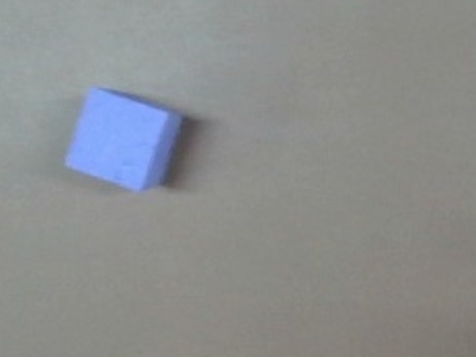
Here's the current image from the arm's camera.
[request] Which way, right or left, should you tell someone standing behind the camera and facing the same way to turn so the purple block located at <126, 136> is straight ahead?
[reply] left
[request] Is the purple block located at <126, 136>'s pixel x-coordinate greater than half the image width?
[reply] no
